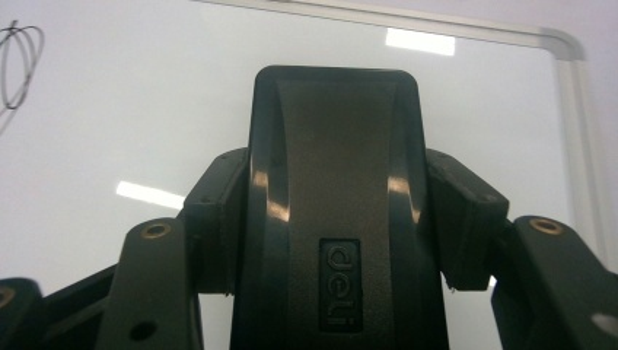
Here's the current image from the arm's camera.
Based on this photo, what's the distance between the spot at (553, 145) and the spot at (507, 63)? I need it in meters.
About 0.061 m, straight-line.
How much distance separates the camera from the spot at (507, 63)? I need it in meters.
The depth is 0.201 m.
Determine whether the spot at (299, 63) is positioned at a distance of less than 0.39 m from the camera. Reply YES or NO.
YES
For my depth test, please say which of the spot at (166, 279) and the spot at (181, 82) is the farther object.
The spot at (181, 82) is the farther one.
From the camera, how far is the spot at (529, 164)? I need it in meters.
Somewhere near 0.172 m.
